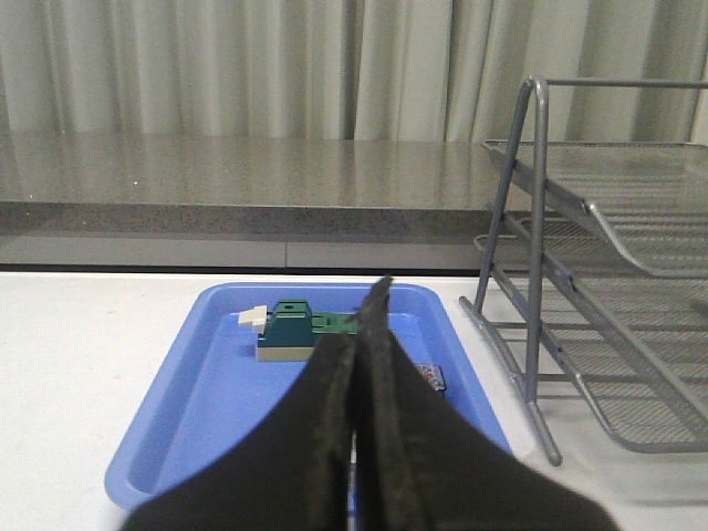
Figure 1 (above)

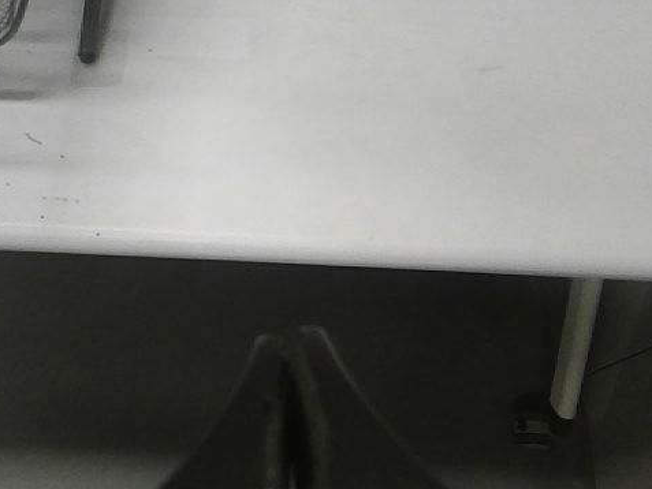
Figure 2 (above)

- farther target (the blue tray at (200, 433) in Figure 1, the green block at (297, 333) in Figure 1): The green block
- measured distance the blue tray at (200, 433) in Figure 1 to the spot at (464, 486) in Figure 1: 15.7 inches
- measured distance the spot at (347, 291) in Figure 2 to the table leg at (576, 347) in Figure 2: 14.0 inches
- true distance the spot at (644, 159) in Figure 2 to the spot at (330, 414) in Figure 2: 14.7 inches
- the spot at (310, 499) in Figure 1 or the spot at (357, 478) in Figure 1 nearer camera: The spot at (310, 499) in Figure 1
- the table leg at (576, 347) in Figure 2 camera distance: 37.3 inches
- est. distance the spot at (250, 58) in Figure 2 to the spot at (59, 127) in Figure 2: 4.8 inches
